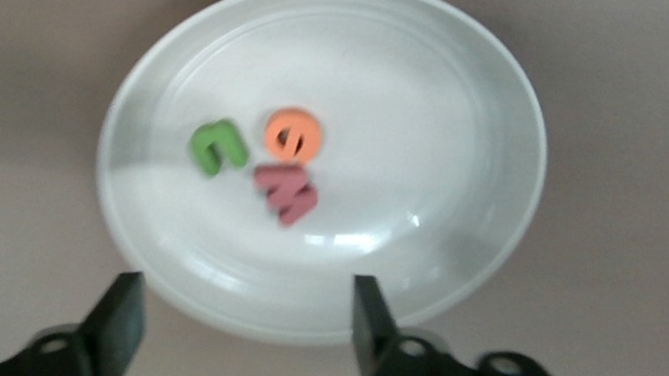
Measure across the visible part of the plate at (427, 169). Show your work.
True size ≈ 19.7 cm
Edge pixels: (105, 214), (537, 104)
Size in pixels = √((537 − 105)² + (214 − 104)²) = 446 px
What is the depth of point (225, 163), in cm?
23.4
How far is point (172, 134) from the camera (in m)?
0.224
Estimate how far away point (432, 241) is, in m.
0.255
